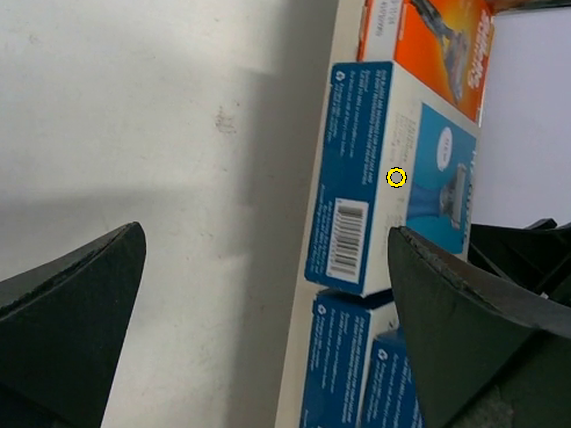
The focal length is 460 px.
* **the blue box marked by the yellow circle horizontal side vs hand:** Right
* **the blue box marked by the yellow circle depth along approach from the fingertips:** 0.066m
